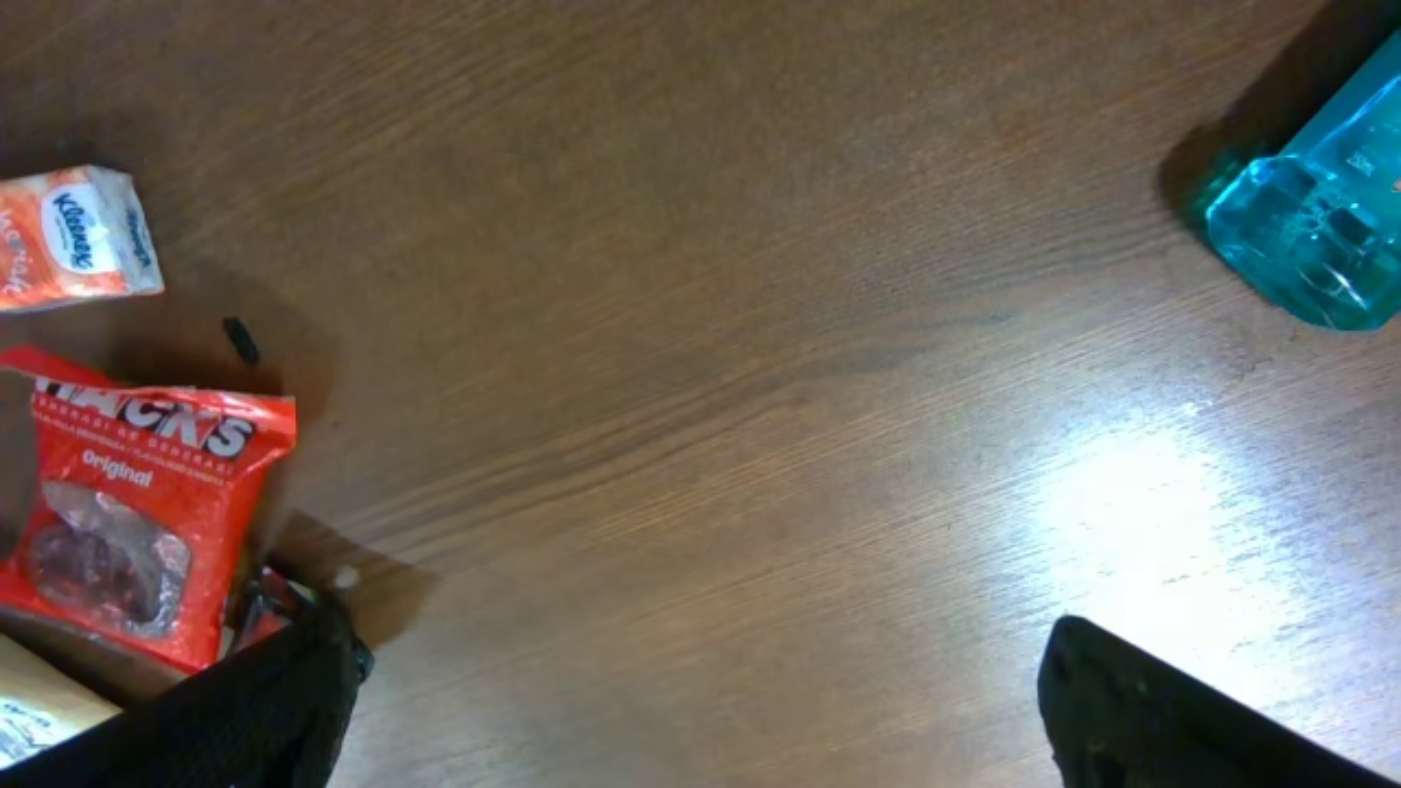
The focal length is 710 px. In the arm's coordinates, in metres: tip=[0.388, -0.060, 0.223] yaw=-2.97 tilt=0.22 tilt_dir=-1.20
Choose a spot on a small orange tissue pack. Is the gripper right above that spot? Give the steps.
Small orange tissue pack: pixel (79, 230)
Spot straight below the gripper: (719, 359)
Gap right in the image ≈ -0.265 m
Gap up in the image ≈ 0.057 m
Image right, in the arm's axes = (cos(yaw), sin(yaw)) = (cos(-2.97), sin(-2.97)) = (-0.985, -0.171)
Image up, in the arm's axes = (-sin(yaw), cos(yaw)) = (0.171, -0.985)
Move = gap right × image right + gap up × image up = -0.265 × (-0.985, -0.171) + 0.057 × (0.171, -0.985) = (0.271, -0.011) m
Target = tip + move = (0.388, -0.060) + (0.271, -0.011) = (0.659, -0.071) m
Length of the move = √(0.271² + (-0.011)²) = 0.271 m
Lined up (within 0.02 m)? 0.271 ≥ 0.02, so no
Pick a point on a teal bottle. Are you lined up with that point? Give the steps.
Teal bottle: pixel (1314, 209)
Spot straight below the gripper: (719, 359)
Gap right in the image ≈ 0.226 m
Gap up in the image ≈ 0.065 m
Image right, in the arm's axes = (cos(yaw), sin(yaw)) = (cos(-2.97), sin(-2.97)) = (-0.985, -0.171)
Image up, in the arm's axes = (-sin(yaw), cos(yaw)) = (0.171, -0.985)
Move = gap right × image right + gap up × image up = 0.226 × (-0.985, -0.171) + 0.065 × (0.171, -0.985) = (-0.211, -0.103) m
Target = tip + move = (0.388, -0.060) + (-0.211, -0.103) = (0.177, -0.163) m
Length of the move = √((-0.211)² + (-0.103)²) = 0.235 m
Lined up (within 0.02 m)? 0.235 ≥ 0.02, so no
